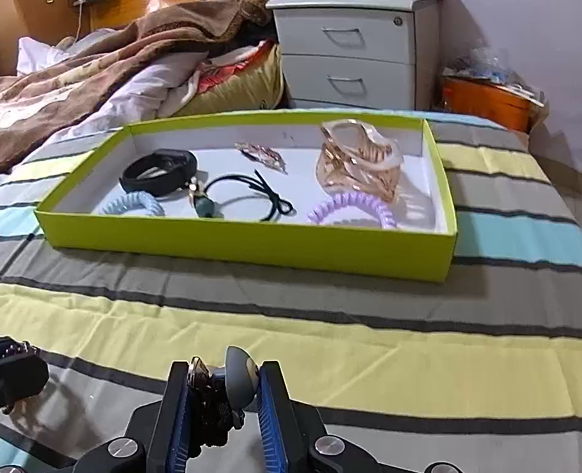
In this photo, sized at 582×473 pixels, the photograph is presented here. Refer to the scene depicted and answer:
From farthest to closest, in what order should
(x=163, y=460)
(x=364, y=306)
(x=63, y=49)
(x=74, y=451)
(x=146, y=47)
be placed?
(x=63, y=49)
(x=146, y=47)
(x=364, y=306)
(x=74, y=451)
(x=163, y=460)

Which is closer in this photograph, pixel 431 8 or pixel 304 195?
pixel 304 195

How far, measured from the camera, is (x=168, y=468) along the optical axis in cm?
6.6

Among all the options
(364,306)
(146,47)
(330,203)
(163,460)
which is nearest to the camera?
(163,460)

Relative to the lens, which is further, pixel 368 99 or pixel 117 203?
pixel 368 99

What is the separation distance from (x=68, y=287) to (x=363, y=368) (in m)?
0.188

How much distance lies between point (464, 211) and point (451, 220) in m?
0.065

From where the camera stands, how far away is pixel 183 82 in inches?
35.16

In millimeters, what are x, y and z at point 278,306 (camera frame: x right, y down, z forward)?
(-6, 36, 194)

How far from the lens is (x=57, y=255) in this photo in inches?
9.60

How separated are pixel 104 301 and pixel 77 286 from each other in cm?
3.0

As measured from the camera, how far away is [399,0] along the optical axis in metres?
0.815

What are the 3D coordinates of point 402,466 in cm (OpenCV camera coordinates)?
(4.8, 8.7, 12.6)

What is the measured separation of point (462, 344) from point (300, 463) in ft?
0.414

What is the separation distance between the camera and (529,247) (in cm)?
21.5

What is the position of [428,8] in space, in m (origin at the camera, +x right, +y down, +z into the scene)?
(0.419, -0.654, 0.904)

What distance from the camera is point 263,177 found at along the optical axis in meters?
0.292

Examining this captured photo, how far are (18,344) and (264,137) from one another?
0.256 meters

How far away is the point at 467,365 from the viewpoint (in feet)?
0.518

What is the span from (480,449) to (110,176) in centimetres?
34.3

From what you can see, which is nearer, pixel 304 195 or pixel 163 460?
pixel 163 460

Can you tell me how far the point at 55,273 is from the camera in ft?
0.750

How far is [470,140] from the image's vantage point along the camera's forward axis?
0.328 metres
